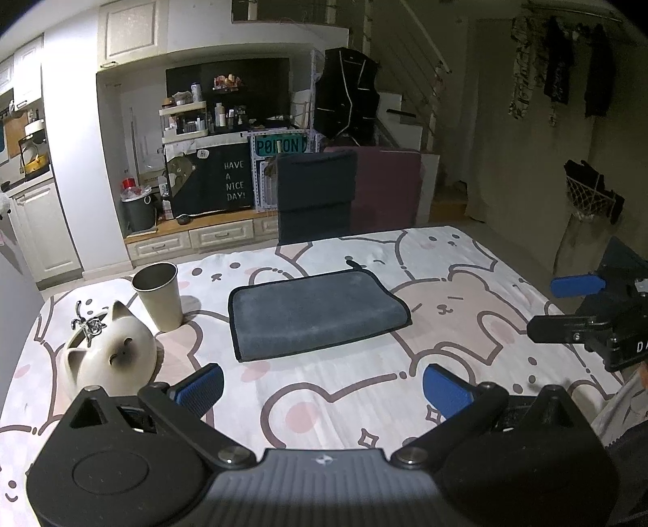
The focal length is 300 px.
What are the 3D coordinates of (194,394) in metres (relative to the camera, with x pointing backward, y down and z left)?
(-0.110, 0.039, 0.052)

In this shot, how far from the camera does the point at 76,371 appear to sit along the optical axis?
293 mm

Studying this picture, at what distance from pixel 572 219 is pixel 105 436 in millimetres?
2804

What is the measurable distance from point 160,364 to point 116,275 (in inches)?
80.35

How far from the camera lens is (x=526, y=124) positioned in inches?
75.47

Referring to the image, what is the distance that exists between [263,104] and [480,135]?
2145mm

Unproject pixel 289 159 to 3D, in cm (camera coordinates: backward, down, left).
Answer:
(-116.3, -56.7, 13.9)

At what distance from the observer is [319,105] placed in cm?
174.7

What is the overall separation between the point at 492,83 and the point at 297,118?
6.579 feet

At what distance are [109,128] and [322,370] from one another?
7.217ft

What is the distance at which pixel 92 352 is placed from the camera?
12.34 inches

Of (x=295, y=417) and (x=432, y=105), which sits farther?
(x=432, y=105)

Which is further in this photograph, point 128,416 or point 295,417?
point 295,417

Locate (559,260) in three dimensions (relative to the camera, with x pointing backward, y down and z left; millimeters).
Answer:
(-2039, -313, -2062)

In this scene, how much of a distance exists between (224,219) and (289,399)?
1.956m

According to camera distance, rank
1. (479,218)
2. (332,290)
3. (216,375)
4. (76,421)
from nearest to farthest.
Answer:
(76,421) < (216,375) < (332,290) < (479,218)

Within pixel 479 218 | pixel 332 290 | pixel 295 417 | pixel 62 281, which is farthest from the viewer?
pixel 479 218

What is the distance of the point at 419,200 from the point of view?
253.3 cm

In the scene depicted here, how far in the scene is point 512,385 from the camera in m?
0.414

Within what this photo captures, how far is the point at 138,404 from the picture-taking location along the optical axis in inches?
3.34

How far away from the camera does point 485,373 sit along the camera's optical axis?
1.432ft

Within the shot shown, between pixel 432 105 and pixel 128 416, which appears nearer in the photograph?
pixel 128 416

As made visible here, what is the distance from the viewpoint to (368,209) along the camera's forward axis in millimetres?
2154
